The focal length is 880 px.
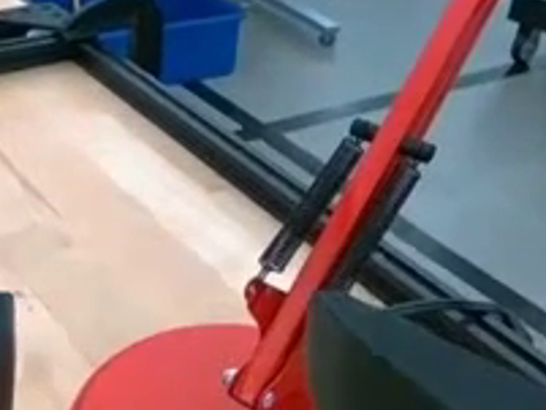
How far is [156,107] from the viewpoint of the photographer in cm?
62.3

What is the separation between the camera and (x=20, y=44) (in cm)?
67.4

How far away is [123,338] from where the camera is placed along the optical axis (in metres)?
0.433

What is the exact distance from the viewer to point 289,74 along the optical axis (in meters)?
2.745

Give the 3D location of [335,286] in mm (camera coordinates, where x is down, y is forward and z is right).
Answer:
(29, 334, 20)

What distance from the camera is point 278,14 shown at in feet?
10.113

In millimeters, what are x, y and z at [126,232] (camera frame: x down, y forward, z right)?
(16, 509, -87)

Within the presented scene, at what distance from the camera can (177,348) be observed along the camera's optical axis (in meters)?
0.391

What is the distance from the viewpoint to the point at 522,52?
9.862 ft

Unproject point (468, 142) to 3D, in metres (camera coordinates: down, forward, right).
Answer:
(-0.170, 2.521, 0.500)

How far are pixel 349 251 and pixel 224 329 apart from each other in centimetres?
9.6

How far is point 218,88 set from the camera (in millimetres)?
2607

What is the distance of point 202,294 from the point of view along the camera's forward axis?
0.472m
